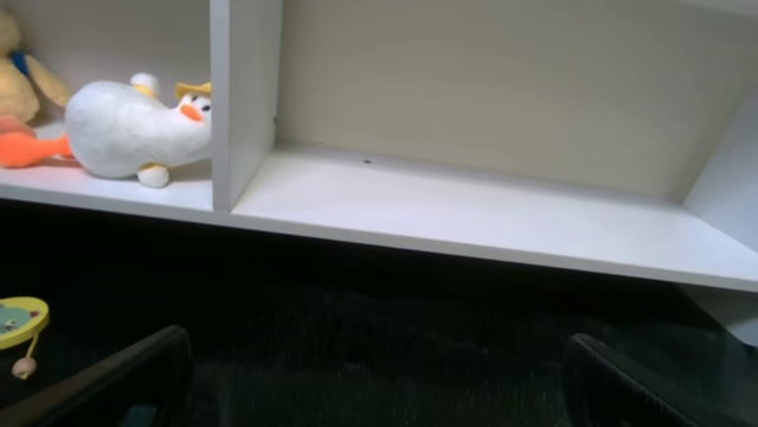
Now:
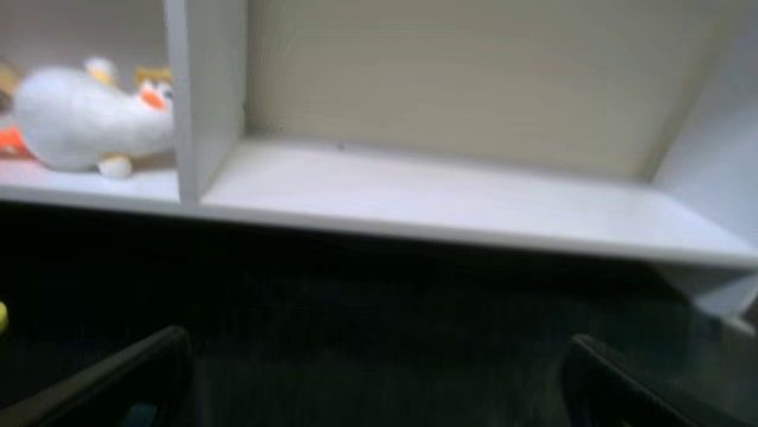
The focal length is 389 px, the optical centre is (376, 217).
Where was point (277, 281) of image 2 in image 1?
[301, 292]
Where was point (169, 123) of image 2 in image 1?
[207, 136]
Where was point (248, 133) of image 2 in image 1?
[277, 145]
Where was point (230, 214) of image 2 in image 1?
[260, 224]
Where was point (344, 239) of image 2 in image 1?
[366, 251]
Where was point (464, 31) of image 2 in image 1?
[492, 50]
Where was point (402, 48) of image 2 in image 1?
[429, 66]
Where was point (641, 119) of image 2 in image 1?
[670, 139]
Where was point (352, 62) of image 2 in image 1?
[380, 79]
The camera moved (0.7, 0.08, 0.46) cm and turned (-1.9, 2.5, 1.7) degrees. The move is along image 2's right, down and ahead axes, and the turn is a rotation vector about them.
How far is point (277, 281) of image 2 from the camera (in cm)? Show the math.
Same point in image 1: (301, 292)
Lens distortion: small
Corrected for the turn = (301, 292) rotated by (1.9, -2.5, -1.7) degrees = (286, 282)
Parallax in x = 286 - 277 = 9 px, too small to triangulate
Estimated depth: about 36.0 cm
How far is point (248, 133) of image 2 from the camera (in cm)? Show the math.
Same point in image 1: (277, 145)
Lens distortion: small
Corrected for the turn = (277, 145) rotated by (1.9, -2.5, -1.7) degrees = (256, 134)
Parallax in x = 256 - 248 = 8 px, too small to triangulate
Estimated depth: about 44.1 cm
